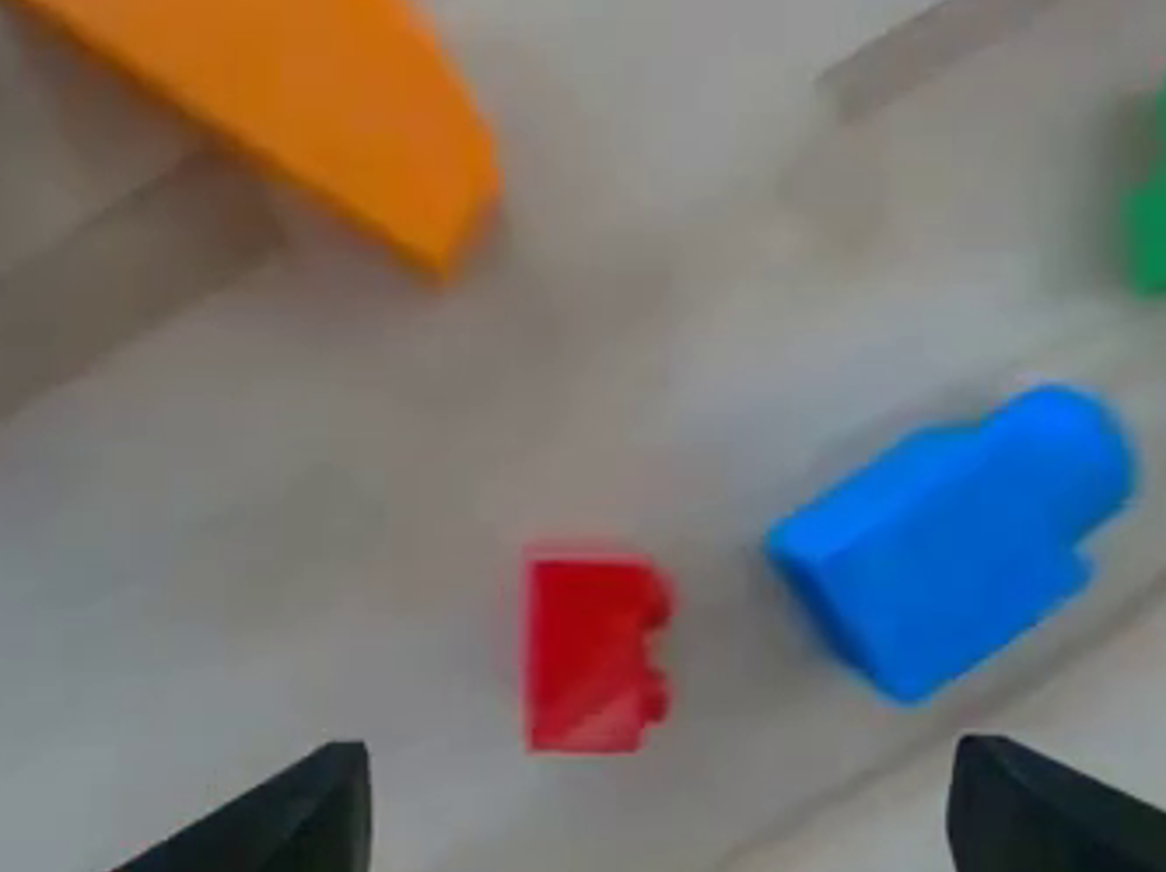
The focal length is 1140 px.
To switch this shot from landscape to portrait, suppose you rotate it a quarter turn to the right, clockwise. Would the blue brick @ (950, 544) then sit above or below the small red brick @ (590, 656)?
below

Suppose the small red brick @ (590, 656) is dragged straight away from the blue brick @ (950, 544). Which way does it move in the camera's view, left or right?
left

